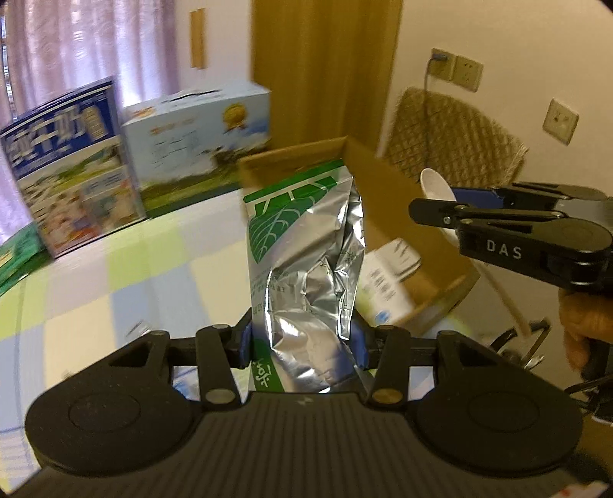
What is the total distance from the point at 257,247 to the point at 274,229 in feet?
0.04

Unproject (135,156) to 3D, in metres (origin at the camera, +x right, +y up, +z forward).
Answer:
(-0.282, 0.148, 0.401)

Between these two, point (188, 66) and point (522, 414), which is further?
point (188, 66)

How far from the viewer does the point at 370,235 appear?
0.50 m

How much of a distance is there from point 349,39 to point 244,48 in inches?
11.50

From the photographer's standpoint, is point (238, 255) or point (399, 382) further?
point (238, 255)

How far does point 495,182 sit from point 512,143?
11.5 centimetres

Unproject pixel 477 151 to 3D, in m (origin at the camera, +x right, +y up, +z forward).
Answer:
(0.448, 0.243, 0.615)

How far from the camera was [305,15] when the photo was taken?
0.51 m

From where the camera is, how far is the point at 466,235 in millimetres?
133

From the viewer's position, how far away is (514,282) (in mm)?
701

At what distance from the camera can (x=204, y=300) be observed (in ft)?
1.25

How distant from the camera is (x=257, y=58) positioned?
1.743 feet

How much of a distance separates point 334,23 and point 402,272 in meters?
0.62

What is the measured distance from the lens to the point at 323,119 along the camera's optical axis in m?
0.76

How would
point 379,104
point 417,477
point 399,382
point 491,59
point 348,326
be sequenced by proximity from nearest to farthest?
point 417,477 → point 399,382 → point 348,326 → point 491,59 → point 379,104

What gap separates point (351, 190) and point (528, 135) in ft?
2.28

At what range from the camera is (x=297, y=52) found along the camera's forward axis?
571 mm

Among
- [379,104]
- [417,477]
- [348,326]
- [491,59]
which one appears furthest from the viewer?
[379,104]

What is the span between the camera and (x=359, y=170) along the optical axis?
0.50 m

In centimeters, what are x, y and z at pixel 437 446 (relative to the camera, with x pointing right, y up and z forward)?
(2.6, -3.9, 4.1)

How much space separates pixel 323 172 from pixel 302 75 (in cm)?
60.6

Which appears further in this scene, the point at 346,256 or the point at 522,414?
the point at 346,256
